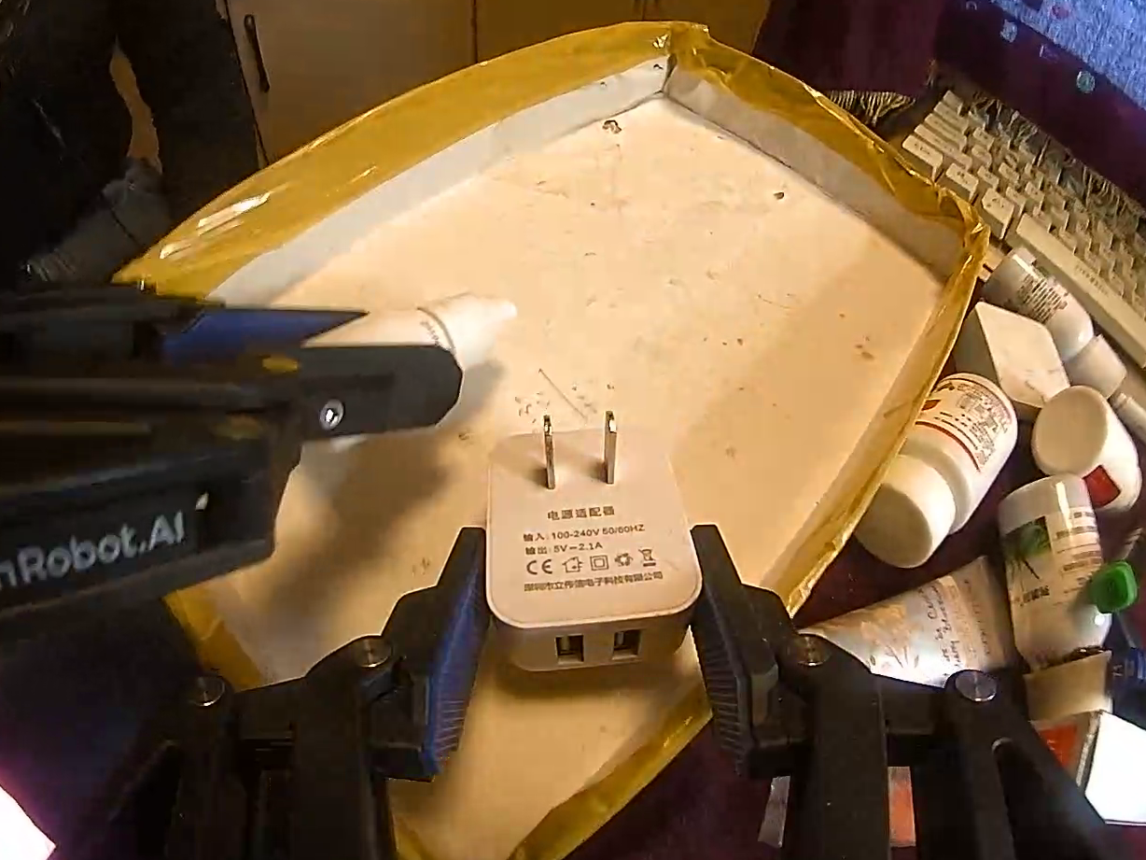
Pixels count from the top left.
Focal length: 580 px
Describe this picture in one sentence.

A black gripper is at a white two-pin power adapter over a shallow tray edged with yellow tape, with another robot arm on the left and white bottles and a keyboard on the right.

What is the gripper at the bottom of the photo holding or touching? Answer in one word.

Charger

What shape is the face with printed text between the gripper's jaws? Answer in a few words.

Square with rounded corners

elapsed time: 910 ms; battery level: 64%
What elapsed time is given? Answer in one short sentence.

The elapsed time is 910 ms.

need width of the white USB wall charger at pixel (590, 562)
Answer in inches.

1.5

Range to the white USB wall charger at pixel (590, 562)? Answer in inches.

4.1

